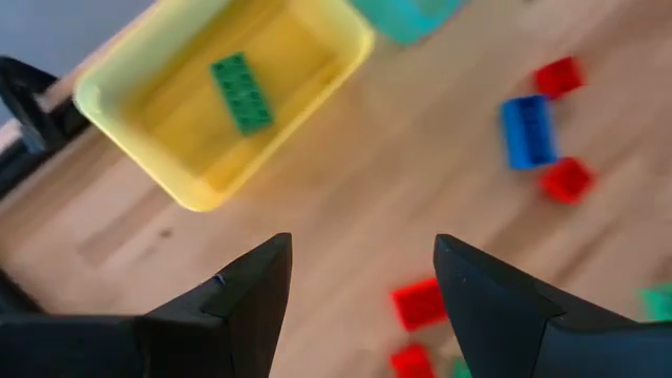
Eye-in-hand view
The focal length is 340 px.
Q1. Seen from behind a backlit sign showing this photo, does the blue brick located at (x=526, y=110) appear to the right or left of the green block located at (x=232, y=72)?
A1. left

Q2. A curtain is raised over the photo from its bottom edge. Which of the blue brick located at (x=526, y=110) or the red block located at (x=418, y=300) gets covered first?
A2. the red block

Q3. To slide the blue brick located at (x=526, y=110) toward the centre of the photo, which side of it should I push, right or left?
A3. right

Q4. From the camera's view, which side of the red block located at (x=418, y=300) should I push, left or right, to slide it toward the green block located at (x=232, y=72)?
A4. right

